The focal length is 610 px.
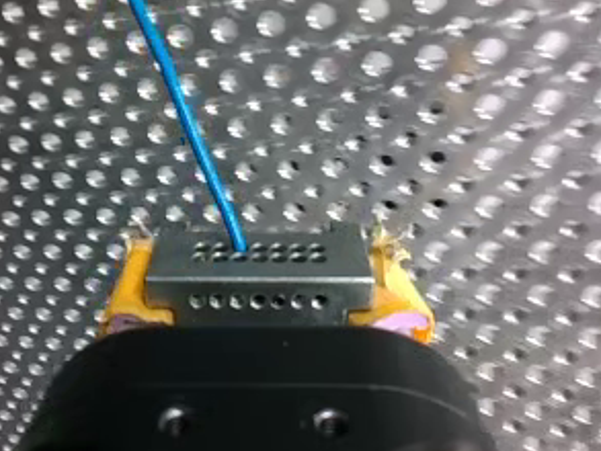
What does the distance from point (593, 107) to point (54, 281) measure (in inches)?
10.57

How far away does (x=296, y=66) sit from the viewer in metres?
0.242

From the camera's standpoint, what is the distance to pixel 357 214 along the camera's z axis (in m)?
0.262

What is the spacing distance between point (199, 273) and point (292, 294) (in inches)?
0.72

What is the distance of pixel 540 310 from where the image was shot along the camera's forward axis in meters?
0.260

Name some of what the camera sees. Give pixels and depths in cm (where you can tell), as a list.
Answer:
- grey connector (259,263): 12.0 cm
- thin blue cable (183,117)

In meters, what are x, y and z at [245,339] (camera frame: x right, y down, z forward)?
(-0.008, 0.016, 0.085)

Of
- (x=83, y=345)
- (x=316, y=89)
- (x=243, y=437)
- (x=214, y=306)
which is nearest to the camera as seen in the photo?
(x=243, y=437)

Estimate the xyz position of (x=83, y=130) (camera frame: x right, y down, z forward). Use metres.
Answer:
(-0.102, -0.045, 0.281)

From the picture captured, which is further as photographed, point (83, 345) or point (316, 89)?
point (83, 345)

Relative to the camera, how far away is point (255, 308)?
0.119 m

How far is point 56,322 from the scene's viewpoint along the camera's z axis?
342mm

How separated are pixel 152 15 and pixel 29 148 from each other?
3.88 inches

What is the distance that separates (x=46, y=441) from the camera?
0.229 ft

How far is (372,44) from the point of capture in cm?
23.1

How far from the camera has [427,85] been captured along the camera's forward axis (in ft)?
0.762

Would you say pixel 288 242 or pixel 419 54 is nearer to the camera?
pixel 288 242

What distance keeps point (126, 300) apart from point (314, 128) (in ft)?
0.486
